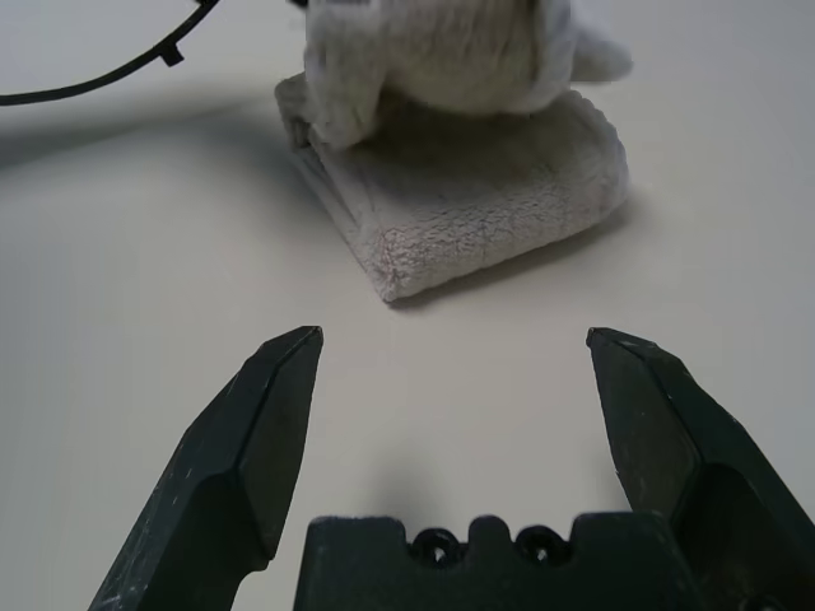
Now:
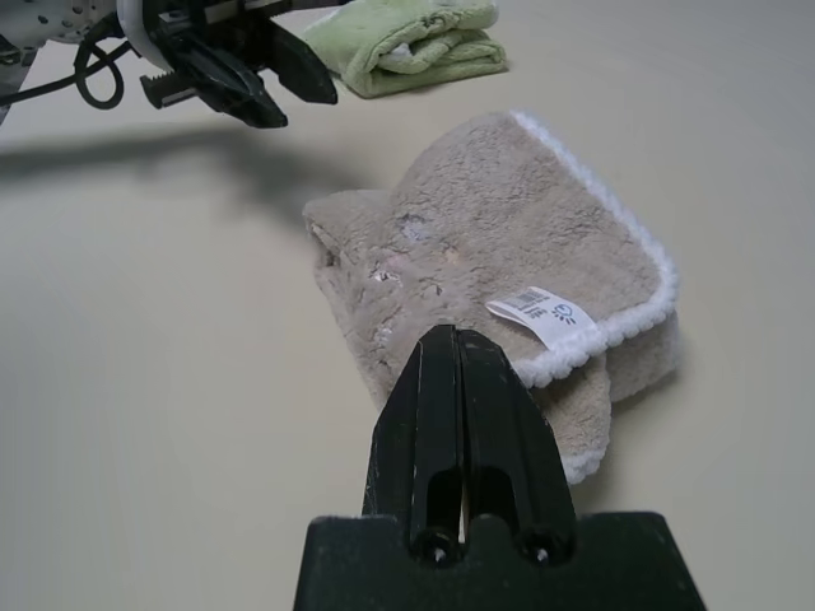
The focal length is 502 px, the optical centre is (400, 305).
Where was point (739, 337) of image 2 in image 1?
[652, 172]
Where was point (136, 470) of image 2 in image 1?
[112, 297]
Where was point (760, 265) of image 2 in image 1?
[676, 118]
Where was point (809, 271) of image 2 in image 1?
[717, 121]
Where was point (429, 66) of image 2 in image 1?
out of view
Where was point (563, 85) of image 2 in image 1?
out of view
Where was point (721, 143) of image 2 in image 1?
[649, 22]
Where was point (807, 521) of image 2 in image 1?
[695, 295]
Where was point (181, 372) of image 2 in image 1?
[145, 223]
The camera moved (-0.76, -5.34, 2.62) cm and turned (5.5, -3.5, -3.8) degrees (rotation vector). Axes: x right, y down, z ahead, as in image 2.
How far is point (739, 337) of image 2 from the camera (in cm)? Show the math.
Match in image 1: (652, 172)
Lens distortion: small
Corrected for the turn = (652, 172) rotated by (-5.5, 3.5, 3.8) degrees = (693, 237)
Shift in y = 237 − 337 = -100 px
Pixels from centre = 237 − 305 = -68 px
Depth = (focal length × move down − pixels from centre × move ahead) ÷ shift = (502 × (-5.34) − (-68) × 2.62) ÷ (-100) = (-2680.68 − (-178.16)) ÷ (-100) = -2502.52 ÷ (-100) = 25.0 cm
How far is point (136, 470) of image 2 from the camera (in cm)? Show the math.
Match in image 1: (112, 297)
Lens distortion: small
Corrected for the turn = (112, 297) rotated by (-5.5, 3.5, 3.8) degrees = (151, 327)
Shift in y = 327 − 470 = -143 px
Pixels from centre = 327 − 305 = 22 px
Depth = (focal length × move down − pixels from centre × move ahead) ÷ shift = (502 × (-5.34) − 22 × 2.62) ÷ (-143) = (-2680.68 − 57.64) ÷ (-143) = -2738.32 ÷ (-143) = 19.1 cm
